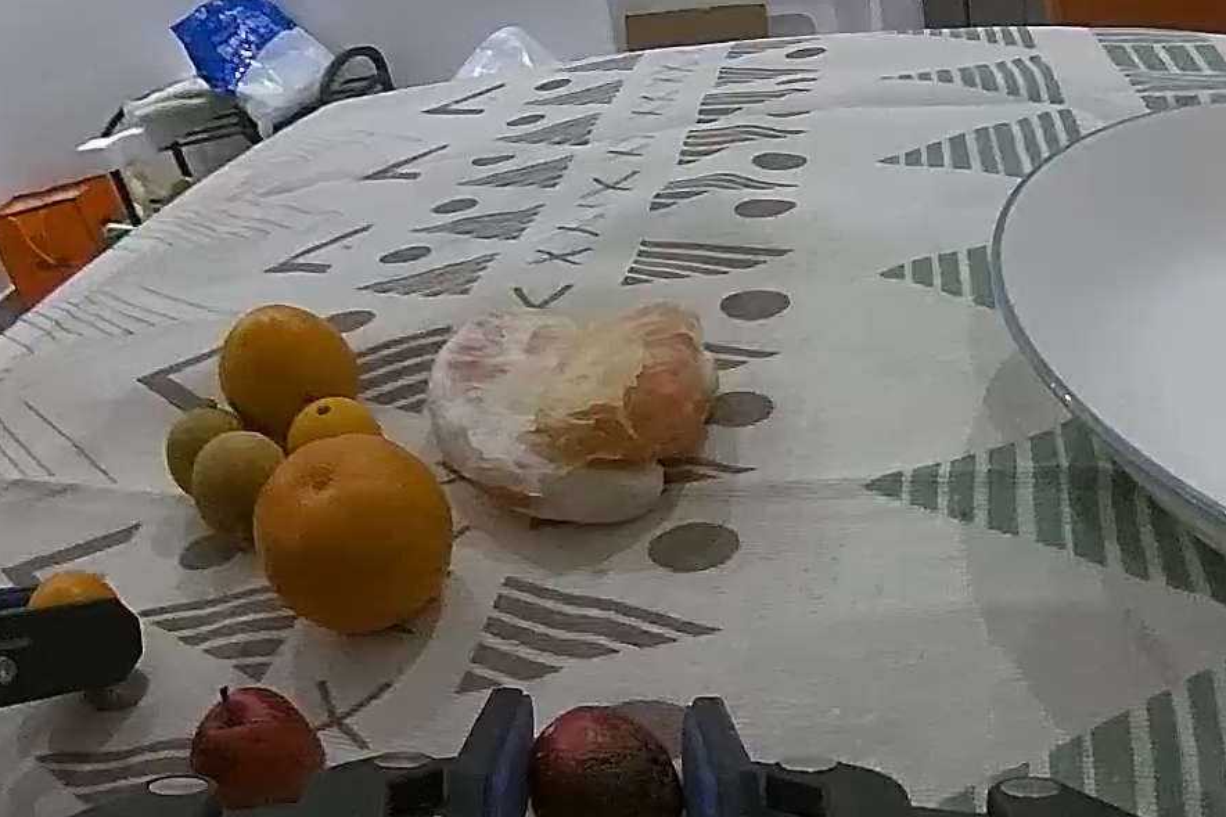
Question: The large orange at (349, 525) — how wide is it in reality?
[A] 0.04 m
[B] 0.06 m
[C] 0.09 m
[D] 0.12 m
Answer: A

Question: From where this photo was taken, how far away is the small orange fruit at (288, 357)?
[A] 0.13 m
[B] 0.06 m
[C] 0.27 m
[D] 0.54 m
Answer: C

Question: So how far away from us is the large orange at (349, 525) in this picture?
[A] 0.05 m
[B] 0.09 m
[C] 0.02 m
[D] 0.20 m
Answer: D

